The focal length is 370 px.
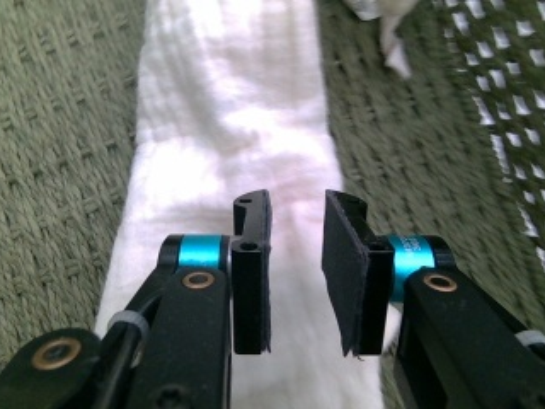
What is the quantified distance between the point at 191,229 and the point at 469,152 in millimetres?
123

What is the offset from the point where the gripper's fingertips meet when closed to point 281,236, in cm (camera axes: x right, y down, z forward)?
(-0.2, 0.5, 3.0)

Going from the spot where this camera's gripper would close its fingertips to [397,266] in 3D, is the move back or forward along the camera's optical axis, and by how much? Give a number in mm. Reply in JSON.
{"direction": "back", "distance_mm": 35}

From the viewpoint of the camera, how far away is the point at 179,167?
0.490 feet

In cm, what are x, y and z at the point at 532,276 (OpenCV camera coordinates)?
(11.2, 3.1, 16.2)

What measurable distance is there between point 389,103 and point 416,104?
0.01 m

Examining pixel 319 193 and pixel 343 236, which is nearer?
pixel 343 236

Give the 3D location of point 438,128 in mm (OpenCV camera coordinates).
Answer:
(72, -33, 163)

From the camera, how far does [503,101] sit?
0.15 meters

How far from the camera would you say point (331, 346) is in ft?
0.47

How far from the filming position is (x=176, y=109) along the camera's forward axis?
0.497 ft

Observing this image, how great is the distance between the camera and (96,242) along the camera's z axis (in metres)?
0.15

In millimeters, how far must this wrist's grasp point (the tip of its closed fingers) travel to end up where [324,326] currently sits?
49

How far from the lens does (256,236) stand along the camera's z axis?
0.268 ft

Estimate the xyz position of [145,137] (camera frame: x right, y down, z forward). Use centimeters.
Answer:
(-5.3, -2.8, 15.1)

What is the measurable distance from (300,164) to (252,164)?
1.9 centimetres

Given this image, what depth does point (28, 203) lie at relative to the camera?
146mm

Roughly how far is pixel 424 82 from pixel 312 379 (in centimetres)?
13.3

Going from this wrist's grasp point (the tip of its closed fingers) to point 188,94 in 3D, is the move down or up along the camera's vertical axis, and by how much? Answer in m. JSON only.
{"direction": "up", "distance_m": 0.052}

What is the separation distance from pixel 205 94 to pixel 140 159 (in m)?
0.04

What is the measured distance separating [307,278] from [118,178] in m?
0.09

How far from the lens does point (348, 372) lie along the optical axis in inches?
5.55

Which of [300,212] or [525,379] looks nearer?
[525,379]

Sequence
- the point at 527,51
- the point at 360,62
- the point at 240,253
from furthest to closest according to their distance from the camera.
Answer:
the point at 360,62 → the point at 527,51 → the point at 240,253

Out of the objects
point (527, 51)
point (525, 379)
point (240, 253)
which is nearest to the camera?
point (525, 379)

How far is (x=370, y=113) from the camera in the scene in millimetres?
160

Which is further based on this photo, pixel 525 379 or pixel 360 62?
pixel 360 62
